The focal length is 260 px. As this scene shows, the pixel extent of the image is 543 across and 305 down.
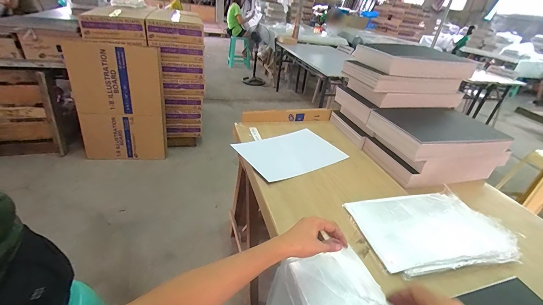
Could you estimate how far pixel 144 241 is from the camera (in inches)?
71.93

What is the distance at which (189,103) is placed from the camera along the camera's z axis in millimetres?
2675

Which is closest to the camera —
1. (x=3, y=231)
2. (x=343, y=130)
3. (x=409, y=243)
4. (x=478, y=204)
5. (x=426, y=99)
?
(x=3, y=231)

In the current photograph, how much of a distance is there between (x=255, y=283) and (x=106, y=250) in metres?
1.053

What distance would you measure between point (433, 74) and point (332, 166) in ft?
1.811

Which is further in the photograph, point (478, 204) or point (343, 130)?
point (343, 130)

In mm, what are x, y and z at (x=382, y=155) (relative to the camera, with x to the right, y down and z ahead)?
(431, 13, 1018)

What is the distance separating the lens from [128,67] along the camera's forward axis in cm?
230.6

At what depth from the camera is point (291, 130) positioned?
1239mm

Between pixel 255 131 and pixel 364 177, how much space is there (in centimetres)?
49.5

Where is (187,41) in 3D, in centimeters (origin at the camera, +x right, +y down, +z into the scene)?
(-75.8, -100.4, 236.3)

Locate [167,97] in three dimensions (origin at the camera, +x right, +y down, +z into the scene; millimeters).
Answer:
(-995, -526, 2510)

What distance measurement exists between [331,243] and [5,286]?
0.586m

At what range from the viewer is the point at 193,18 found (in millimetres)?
2320

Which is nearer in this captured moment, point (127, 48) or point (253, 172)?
point (253, 172)

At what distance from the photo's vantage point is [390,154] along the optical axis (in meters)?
0.988

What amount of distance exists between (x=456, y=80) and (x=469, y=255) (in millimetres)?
754

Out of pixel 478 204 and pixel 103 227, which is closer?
pixel 478 204

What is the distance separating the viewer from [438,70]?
1025mm

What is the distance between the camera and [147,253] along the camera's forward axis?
5.781 ft

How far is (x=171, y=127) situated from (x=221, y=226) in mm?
1325

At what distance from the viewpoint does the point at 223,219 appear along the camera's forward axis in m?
2.026

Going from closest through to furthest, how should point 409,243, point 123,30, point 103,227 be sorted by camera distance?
point 409,243 → point 103,227 → point 123,30
